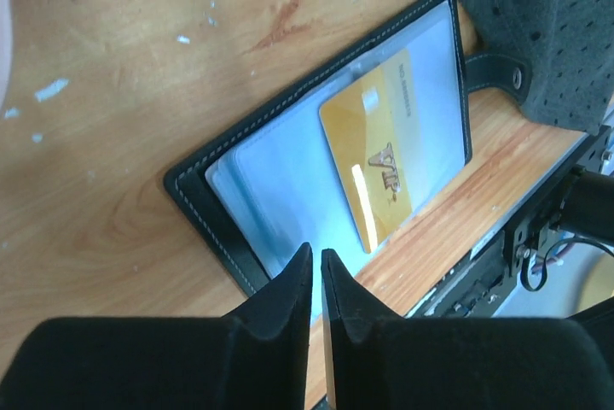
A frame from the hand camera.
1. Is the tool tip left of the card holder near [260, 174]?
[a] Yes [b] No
b
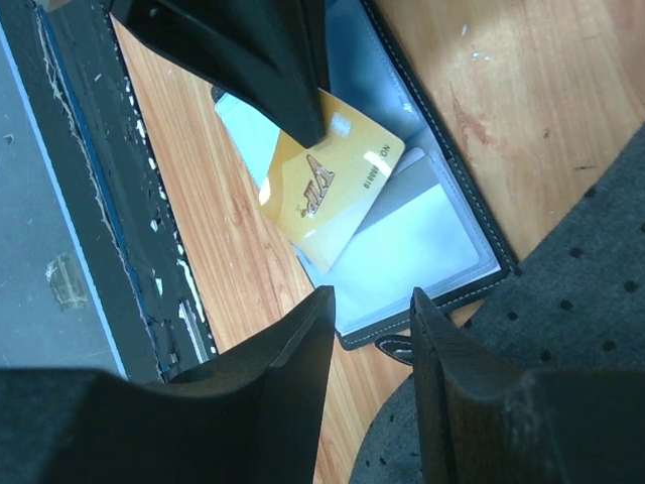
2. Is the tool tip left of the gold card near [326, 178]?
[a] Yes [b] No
b
